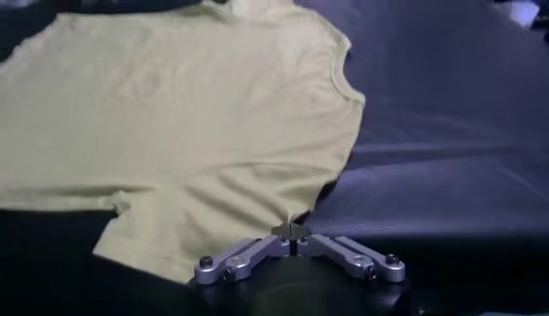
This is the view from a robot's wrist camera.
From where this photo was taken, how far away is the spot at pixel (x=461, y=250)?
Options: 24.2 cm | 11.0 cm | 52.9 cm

24.2 cm

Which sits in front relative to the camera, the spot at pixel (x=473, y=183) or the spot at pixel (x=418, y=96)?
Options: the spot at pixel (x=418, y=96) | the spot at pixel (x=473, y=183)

the spot at pixel (x=473, y=183)

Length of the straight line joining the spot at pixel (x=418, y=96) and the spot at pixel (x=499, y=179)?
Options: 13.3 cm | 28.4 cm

13.3 cm

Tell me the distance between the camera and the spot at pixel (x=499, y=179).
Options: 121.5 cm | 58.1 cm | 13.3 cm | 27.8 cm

27.8 cm

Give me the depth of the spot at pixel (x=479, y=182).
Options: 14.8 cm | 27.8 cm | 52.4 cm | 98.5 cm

27.8 cm

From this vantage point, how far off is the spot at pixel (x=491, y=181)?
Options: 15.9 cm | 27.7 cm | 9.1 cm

27.7 cm

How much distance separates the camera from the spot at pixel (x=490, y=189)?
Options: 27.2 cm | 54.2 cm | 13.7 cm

27.2 cm

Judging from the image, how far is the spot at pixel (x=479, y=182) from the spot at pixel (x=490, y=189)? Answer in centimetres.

1.1 cm

